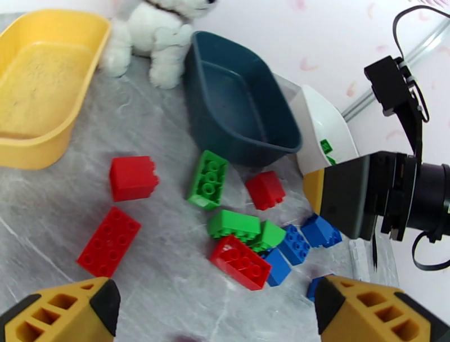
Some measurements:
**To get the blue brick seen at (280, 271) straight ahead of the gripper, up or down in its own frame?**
down

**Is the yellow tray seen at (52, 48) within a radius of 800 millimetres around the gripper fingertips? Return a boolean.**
true

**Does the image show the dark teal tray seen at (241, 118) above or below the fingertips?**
above

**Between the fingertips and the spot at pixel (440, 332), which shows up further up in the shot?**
the fingertips

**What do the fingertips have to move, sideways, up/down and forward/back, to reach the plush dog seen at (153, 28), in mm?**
82 millimetres to the left; 135 millimetres up; 244 millimetres forward

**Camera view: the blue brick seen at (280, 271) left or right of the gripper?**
right

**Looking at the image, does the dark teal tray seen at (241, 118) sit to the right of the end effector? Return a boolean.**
true

